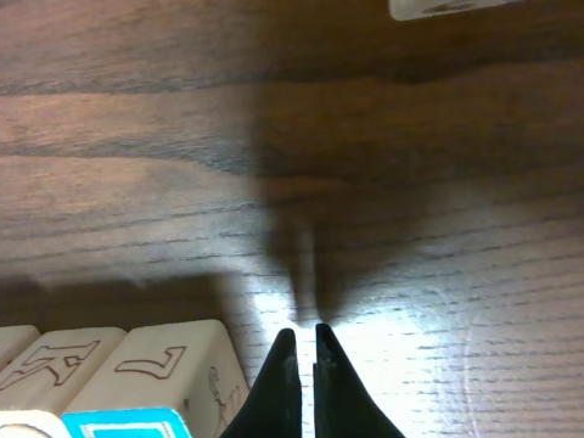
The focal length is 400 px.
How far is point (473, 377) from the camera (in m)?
0.103
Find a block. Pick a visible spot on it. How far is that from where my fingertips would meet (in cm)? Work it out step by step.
Where the fingertips would meet: at (293, 362), depth ~ 9.5 cm
Block: at (167, 389), depth ~ 8.6 cm
Ahead = object depth - fingertip depth = 8.6 - 9.5 = -0.9 cm
Right of the fingertips ~ -2.8 cm
Down from the fingertips ~ 0.3 cm
Straight-line distance = sqrt(ahead**2 + right**2 + down**2) = sqrt((-0.9)**2 + (-2.8)**2 + 0.3**2) = 3.0 cm
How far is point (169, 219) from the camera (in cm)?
9.9
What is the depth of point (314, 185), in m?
0.090
